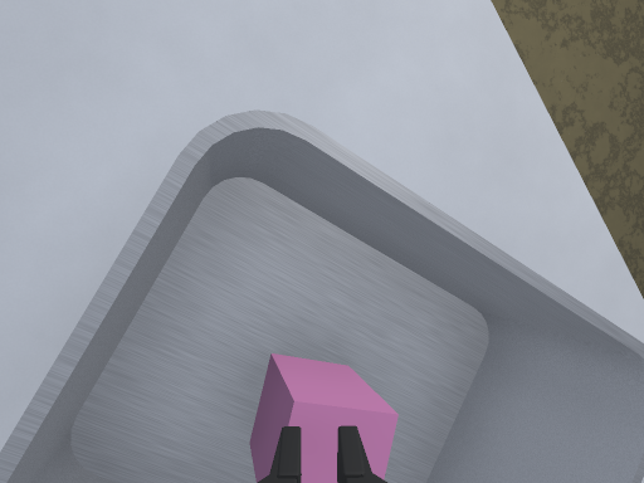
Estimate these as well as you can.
Determine whether the bin at pixel (332, 307) or the block at pixel (320, 415) is closer to the camera.
[A] the bin
[B] the block
B
What's the depth of the spot at pixel (152, 416) in this frame?
[A] 0.163 m
[B] 0.237 m
[C] 0.077 m
[D] 0.112 m
A
In this picture, how far from the camera is the spot at pixel (235, 204)?
[A] 1.531 m
[B] 0.170 m
[C] 0.354 m
[D] 0.736 m
B
Please give distance of the block at pixel (320, 415) from the bin at pixel (332, 307).
[A] 0.088 m
[B] 0.062 m
B
Give me the direct distance from the spot at pixel (152, 416) to the spot at pixel (218, 107).
[A] 0.137 m
[B] 0.275 m
A
Is the spot at pixel (389, 439) located more distant from the camera compared to the spot at pixel (252, 38)?
[A] No
[B] Yes
A
How far is the spot at pixel (311, 208) from me, looking through this camera?
[A] 0.172 m
[B] 0.356 m
A
does the spot at pixel (218, 107) sit further than 0.07 m away from the lens
[A] No
[B] Yes
B
